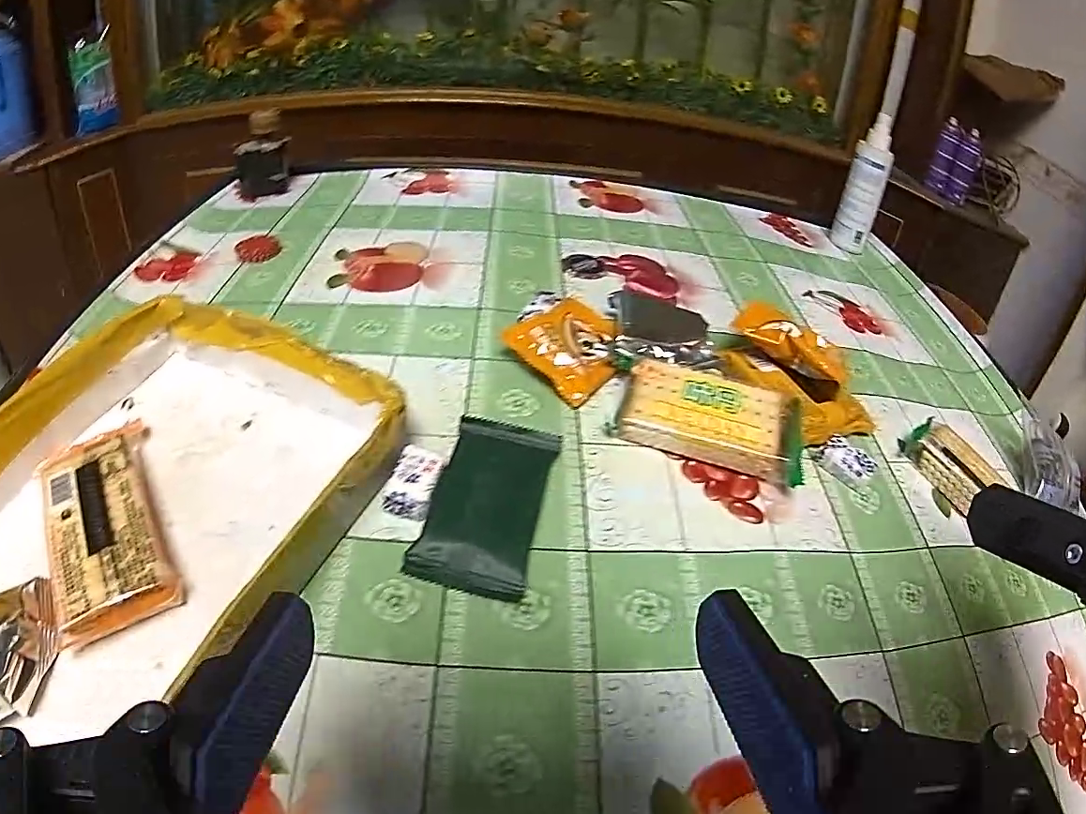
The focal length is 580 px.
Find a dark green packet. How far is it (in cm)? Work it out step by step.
Location: (485, 508)
Opposite edges: (430, 494), (539, 520)
Apparent span = √((539 − 430)² + (520 − 494)²) = 112 px
Real span ≈ 5.0 cm
Distance = focal length × real span ÷ apparent span = 580 × 5.0 ÷ 112 = 25.9 cm
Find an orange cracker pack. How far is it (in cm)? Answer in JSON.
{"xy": [105, 532], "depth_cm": 21.0}
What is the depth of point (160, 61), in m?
1.00
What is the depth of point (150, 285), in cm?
40.2
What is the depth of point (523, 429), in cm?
29.3
